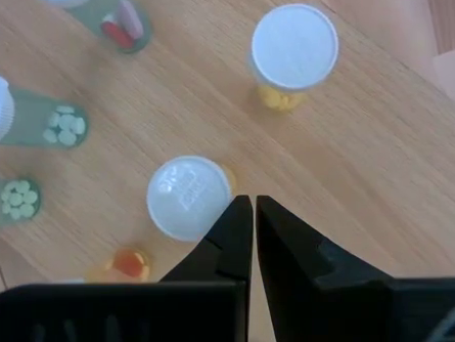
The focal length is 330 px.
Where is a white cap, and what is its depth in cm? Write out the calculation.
Location: (190, 190)
Edges: (160, 229), (213, 161)
Size in pixels = √((213 - 160)² + (229 - 161)²) = 86 px
True size ≈ 2.6 cm
Depth = focal length · true size / size in pixels = 330 · 2.6 / 86 = 10.0 cm
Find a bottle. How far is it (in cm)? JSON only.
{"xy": [24, 119], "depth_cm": 12.5}
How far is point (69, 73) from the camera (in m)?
0.170
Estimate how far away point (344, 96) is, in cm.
15.7
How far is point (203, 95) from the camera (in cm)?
16.4
